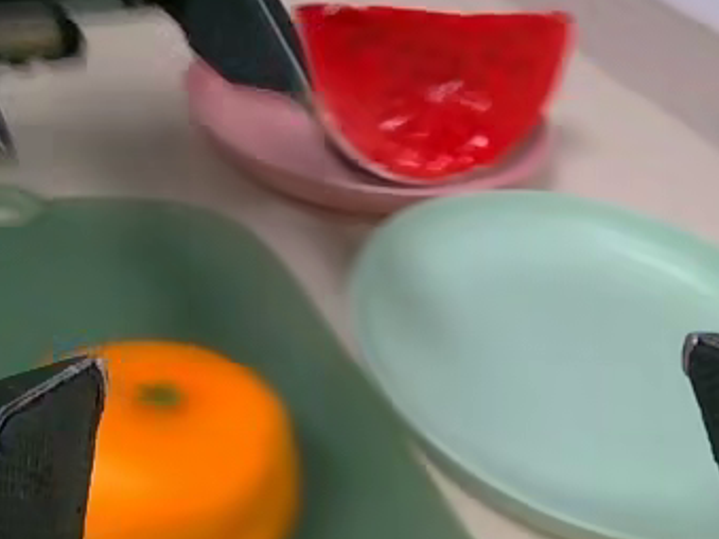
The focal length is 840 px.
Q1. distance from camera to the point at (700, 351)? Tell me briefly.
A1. The depth is 10 cm.

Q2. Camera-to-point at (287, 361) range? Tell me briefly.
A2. Approximately 30 cm.

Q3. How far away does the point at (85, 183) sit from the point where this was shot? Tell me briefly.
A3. I'd estimate 37 cm.

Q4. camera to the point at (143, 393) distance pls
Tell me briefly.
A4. I'd say 20 cm.

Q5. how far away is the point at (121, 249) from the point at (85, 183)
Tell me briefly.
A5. About 5 cm apart.

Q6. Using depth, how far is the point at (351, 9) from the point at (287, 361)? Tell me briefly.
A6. About 17 cm apart.

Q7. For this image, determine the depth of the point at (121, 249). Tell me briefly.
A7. The point at (121, 249) sits about 34 cm away.

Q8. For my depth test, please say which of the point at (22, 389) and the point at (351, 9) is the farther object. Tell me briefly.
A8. That's the point at (351, 9).

